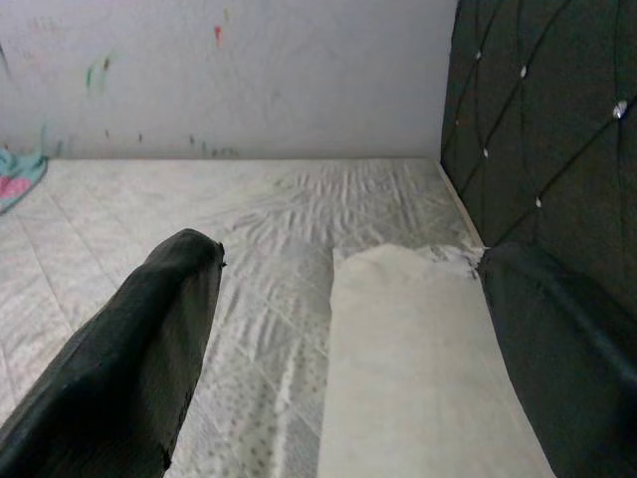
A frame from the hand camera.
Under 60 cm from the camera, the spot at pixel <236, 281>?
no
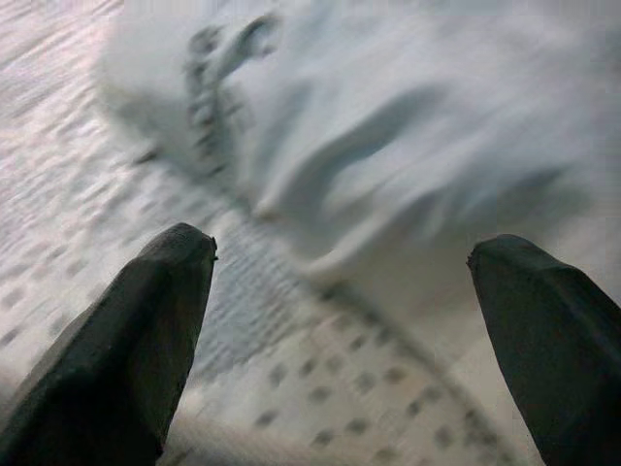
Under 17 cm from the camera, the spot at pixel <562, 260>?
yes
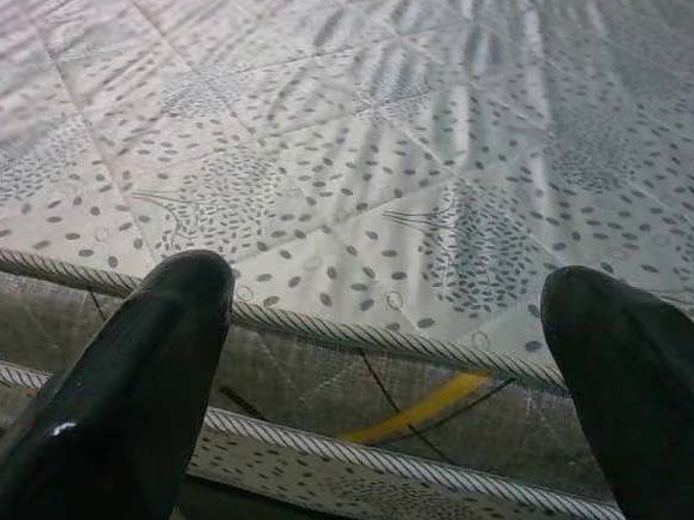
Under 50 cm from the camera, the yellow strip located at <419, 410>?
yes
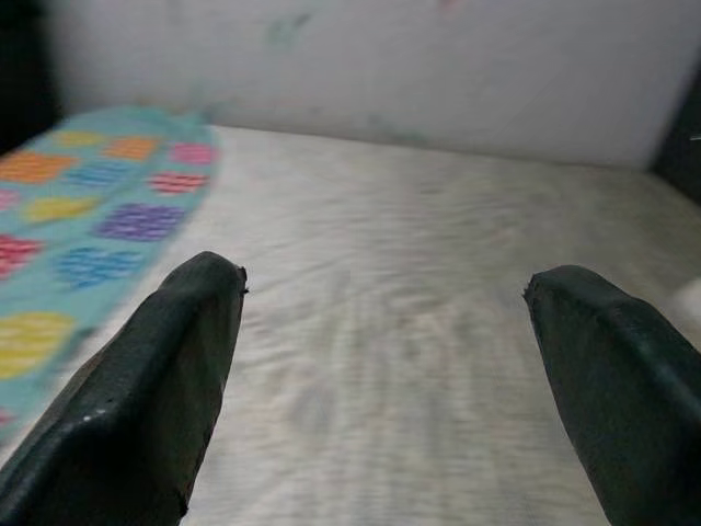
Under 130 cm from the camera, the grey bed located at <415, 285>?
yes
